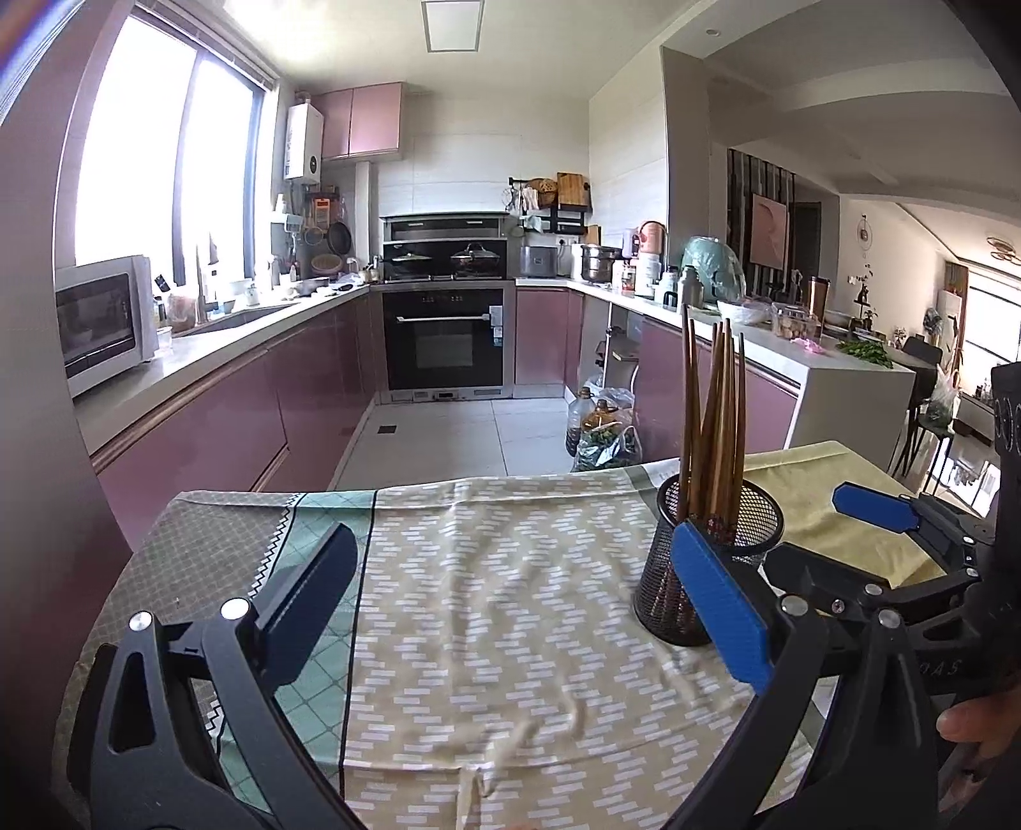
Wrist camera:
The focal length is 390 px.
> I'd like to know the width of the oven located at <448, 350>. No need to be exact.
approximately 78 cm
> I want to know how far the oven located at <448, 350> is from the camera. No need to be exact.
approximately 247 cm
